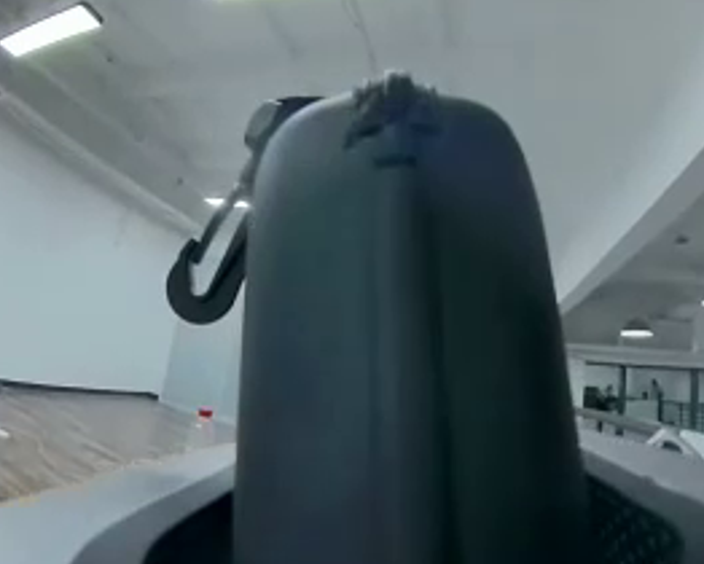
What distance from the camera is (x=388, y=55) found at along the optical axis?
3185mm

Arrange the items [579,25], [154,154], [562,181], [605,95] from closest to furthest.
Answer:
1. [579,25]
2. [605,95]
3. [562,181]
4. [154,154]

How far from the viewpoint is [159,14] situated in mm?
3056

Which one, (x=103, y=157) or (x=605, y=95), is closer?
(x=605, y=95)

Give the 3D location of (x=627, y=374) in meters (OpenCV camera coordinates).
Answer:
(4.649, 1.700, 5.959)

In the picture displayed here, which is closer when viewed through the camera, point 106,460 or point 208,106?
point 106,460

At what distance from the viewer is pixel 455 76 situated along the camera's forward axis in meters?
3.232

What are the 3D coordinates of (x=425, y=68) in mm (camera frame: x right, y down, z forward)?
(614, -1884, 3235)

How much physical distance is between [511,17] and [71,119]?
182.36 inches

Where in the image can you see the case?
[396,423]

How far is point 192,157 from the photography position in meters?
5.793

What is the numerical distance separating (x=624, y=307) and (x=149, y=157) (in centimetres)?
750.6

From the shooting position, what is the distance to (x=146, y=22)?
317.5 cm

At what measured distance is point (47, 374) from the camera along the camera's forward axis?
4.406 metres

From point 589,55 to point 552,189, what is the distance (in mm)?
2204

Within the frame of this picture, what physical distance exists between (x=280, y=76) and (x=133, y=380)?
468.5cm

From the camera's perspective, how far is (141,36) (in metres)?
3.361

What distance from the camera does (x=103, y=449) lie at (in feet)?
10.374
